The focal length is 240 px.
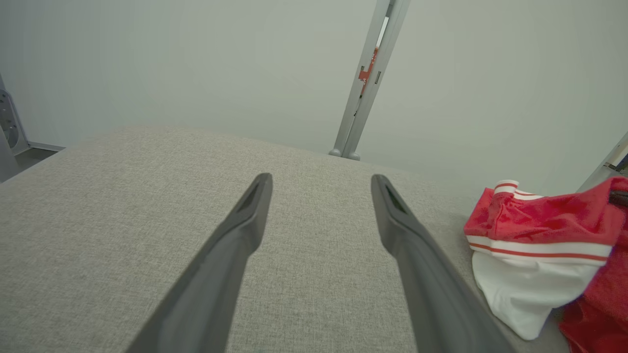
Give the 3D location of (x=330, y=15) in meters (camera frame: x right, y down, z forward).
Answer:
(0.042, -0.383, 0.589)

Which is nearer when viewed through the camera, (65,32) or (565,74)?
(65,32)

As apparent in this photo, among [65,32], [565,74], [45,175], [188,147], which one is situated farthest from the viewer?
[565,74]

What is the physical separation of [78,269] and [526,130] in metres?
1.09

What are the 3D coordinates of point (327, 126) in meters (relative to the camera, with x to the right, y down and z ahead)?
(0.043, -0.133, 0.741)

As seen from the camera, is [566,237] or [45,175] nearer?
[566,237]

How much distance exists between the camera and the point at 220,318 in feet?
0.20

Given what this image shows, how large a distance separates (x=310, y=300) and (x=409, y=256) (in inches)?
6.13

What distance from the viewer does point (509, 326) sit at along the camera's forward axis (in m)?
0.22

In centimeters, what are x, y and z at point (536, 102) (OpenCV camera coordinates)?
(69.8, -20.9, 72.6)

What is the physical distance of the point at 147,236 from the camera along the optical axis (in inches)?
8.43

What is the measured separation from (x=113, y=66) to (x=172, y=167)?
1.822 ft

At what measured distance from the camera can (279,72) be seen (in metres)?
0.65

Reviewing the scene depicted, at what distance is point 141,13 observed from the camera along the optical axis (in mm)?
566

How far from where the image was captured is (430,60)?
2.141ft

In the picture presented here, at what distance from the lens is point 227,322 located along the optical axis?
0.06 metres

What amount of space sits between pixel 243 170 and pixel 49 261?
204 mm

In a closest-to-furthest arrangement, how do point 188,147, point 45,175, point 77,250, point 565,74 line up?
point 77,250, point 45,175, point 188,147, point 565,74

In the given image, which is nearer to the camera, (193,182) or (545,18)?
(193,182)

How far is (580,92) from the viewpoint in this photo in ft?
2.34

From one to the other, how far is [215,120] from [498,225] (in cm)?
70.8

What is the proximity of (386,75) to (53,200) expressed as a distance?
2.316 ft

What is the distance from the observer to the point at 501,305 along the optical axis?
223 millimetres
